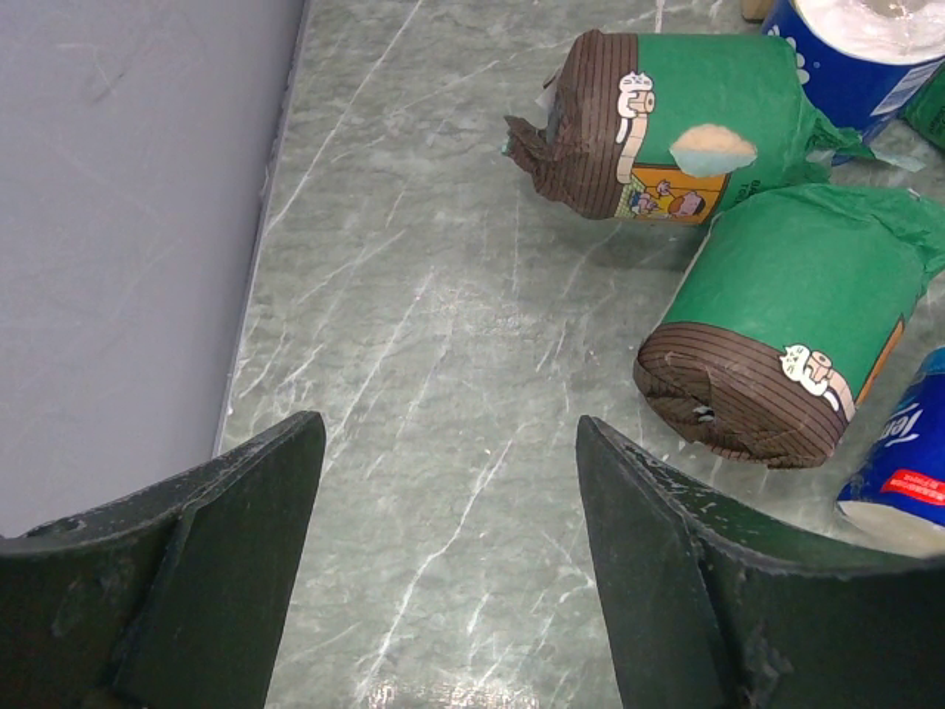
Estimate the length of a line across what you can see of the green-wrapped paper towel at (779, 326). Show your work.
True span ≈ 16.1 cm
Edge pixels: (708, 445), (864, 187)
Apparent span = √((864 - 708)² + (445 - 187)²) = 301 px
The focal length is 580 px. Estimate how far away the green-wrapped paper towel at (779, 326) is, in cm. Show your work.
Depth = focal length × true span / apparent span = 580 × 16.1 / 301 = 31.0 cm
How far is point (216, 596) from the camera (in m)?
0.092
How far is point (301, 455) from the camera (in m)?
0.136
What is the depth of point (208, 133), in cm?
38.5
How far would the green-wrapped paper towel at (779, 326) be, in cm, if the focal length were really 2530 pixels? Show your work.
Depth = focal length × true span / apparent span = 2530 × 16.1 / 301 = 135.3 cm
